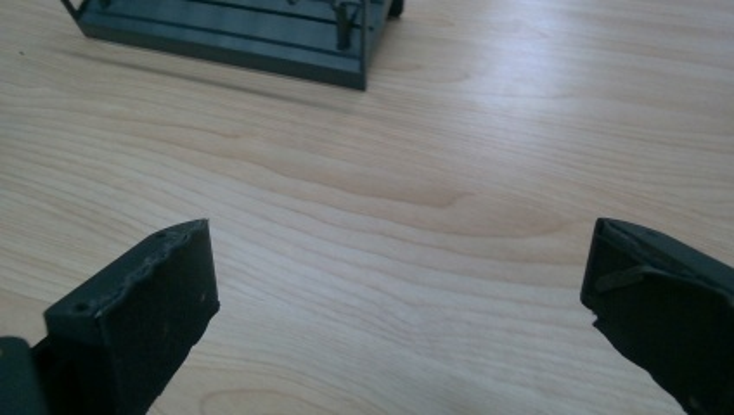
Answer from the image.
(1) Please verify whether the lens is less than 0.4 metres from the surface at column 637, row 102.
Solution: Yes
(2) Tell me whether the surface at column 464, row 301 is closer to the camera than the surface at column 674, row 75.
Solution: Yes
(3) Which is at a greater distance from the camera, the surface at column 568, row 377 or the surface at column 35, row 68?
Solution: The surface at column 35, row 68 is further away.
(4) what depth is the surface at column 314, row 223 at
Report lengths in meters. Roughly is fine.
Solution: Around 0.19 metres.
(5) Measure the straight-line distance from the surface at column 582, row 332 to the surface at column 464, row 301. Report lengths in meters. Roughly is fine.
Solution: About 0.05 metres.
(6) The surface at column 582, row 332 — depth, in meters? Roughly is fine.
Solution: Maybe 0.15 metres.
